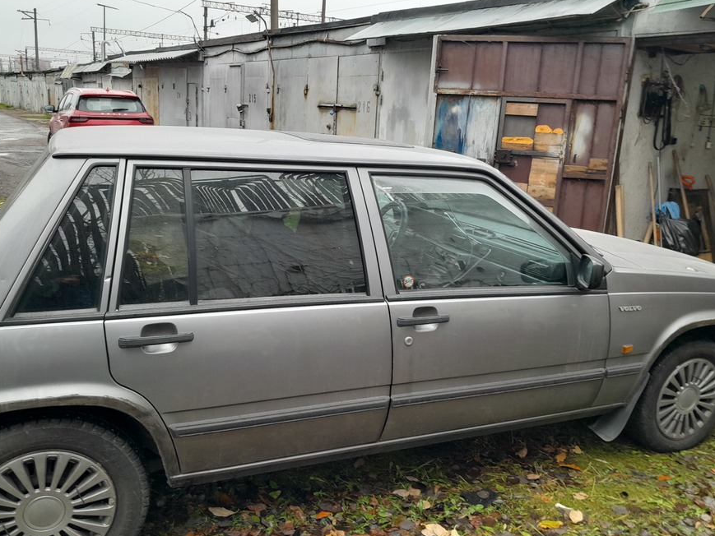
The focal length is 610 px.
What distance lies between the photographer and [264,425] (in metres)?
2.49

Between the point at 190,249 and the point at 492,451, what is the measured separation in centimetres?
215

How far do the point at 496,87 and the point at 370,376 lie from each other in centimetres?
609

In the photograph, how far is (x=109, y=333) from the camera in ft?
7.15

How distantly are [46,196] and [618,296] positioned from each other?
2.66 m

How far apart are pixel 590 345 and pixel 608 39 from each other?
17.5 feet

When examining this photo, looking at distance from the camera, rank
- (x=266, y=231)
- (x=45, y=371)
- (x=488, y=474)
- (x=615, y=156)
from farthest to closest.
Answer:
(x=615, y=156), (x=488, y=474), (x=266, y=231), (x=45, y=371)

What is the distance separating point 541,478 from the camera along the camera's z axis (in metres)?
3.31

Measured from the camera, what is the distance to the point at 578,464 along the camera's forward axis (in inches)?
137

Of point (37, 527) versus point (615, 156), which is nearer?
point (37, 527)

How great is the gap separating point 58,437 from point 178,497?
95cm

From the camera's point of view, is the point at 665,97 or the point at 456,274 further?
the point at 665,97

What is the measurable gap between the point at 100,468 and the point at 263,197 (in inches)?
48.3

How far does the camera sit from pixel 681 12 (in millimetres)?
6584

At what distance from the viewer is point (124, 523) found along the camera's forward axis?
2.36 m

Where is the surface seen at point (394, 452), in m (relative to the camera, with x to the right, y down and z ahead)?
(0.21, 1.05, 3.48)

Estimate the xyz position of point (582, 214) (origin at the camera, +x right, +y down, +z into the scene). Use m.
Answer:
(2.77, -0.66, 7.57)

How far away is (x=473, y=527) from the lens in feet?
9.45

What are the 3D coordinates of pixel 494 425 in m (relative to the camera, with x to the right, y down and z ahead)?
(0.68, 0.78, 3.06)

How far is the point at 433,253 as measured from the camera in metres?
2.88

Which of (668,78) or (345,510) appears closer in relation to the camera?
(345,510)

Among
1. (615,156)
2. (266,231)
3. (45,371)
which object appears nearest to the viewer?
(45,371)

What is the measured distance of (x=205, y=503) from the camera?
9.61ft
